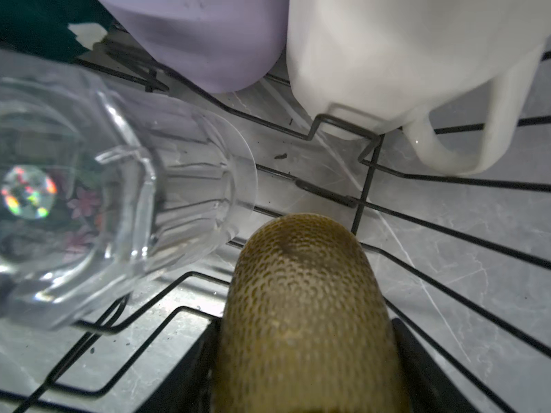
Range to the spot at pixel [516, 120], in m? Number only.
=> 0.072
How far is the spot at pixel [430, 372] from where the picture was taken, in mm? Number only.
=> 59
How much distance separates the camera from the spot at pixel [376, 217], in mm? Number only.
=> 167
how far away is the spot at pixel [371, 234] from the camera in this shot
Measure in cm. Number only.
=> 17.0
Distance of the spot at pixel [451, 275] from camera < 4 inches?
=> No
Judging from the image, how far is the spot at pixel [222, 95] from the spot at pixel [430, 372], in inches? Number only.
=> 6.9
